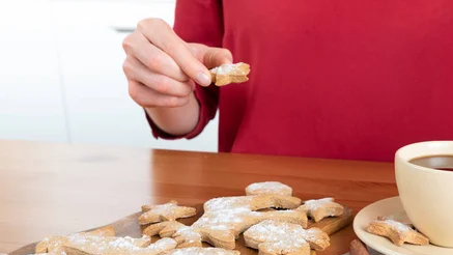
**Question:** So which is further, the gingerbread cookie at (107, 248) or pixel (148, 39)? Return JSON.
**Answer:** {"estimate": "pixel (148, 39)"}

**Question:** At what distance from the camera does pixel (193, 236) appear? I need it in m. Return JSON.
**Answer:** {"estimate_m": 0.731}

**Question:** the depth at pixel (75, 246)? I need it in m. Return JSON.
**Answer:** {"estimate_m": 0.708}

**Question:** distance camera pixel (258, 235)
I need it in m. Return JSON.
**Answer:** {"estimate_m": 0.728}

**Question:** Measure how far pixel (75, 246) and the gingerbread cookie at (107, 248) are from each other. I need it in m. Return JSON.
**Answer:** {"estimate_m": 0.025}

